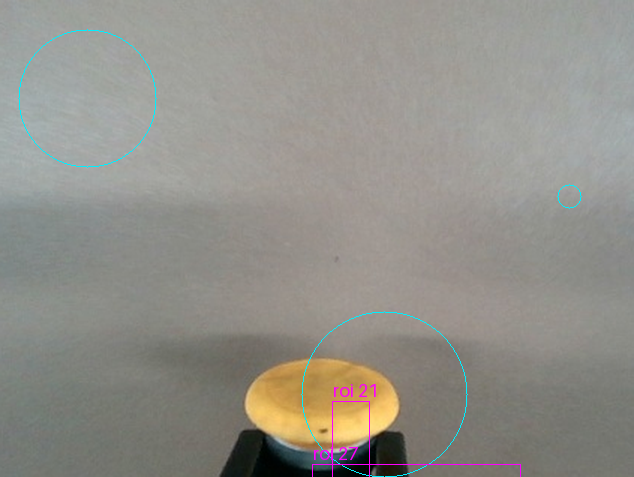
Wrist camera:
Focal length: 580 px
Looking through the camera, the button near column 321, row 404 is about 5.8 inches away.
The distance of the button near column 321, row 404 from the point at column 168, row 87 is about 5.0 inches.
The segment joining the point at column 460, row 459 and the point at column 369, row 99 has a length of 5.4 inches.
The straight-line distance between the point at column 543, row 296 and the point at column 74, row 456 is 7.5 inches.
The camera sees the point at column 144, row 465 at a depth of 8.9 inches.
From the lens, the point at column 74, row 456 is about 9.0 inches away.
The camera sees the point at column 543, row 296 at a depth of 8.0 inches.
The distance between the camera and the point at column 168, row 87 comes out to 8.3 inches.
